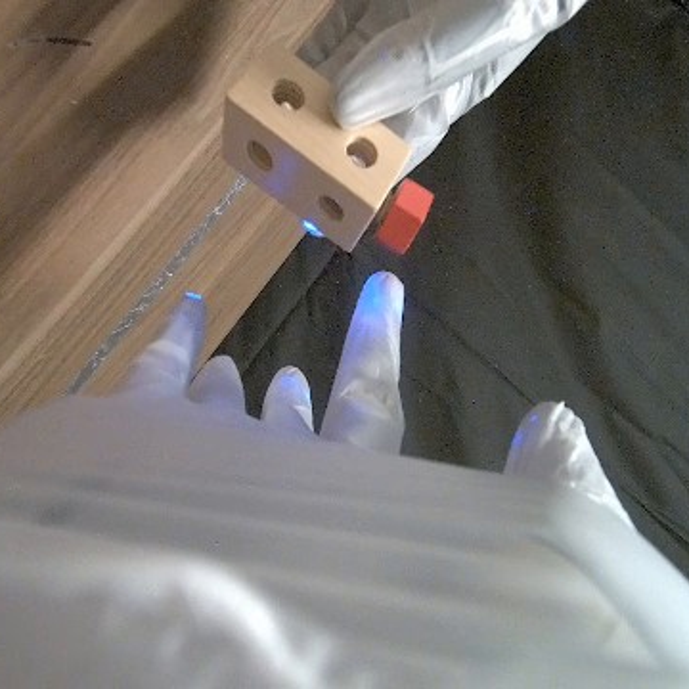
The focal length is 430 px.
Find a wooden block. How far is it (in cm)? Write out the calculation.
Pixel: (326, 169)
Edge pixels: (231, 88), (380, 204)
Apparent size = sqrt((380 - 231)^2 + (204 - 88)^2) = 189 px
Real size ≈ 5.5 cm
Distance from the camera = focal length * real size / apparent size = 430 * 5.5 / 189 = 12.5 cm
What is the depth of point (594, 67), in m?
0.74
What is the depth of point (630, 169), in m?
0.72
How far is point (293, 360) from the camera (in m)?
0.63
